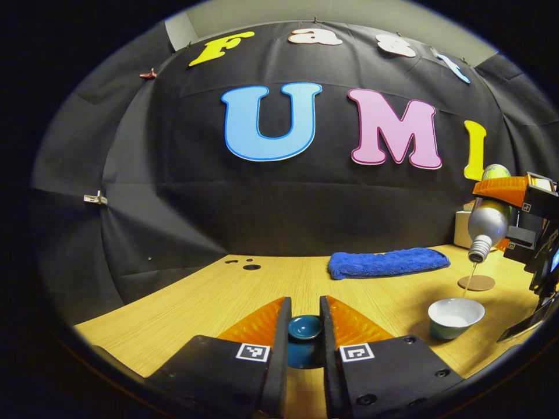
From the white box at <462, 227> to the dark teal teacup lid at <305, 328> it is 31.3 in.
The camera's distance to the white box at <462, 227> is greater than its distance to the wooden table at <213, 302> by 7.1 in.
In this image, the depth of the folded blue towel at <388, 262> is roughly 16.4 in.
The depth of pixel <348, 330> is 3.1 in.
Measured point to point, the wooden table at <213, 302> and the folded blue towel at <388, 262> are 17.1 in apart.
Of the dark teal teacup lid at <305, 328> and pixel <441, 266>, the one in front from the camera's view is the dark teal teacup lid at <305, 328>.
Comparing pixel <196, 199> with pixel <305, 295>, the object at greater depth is pixel <196, 199>.
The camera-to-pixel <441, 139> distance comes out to 17.7 in.
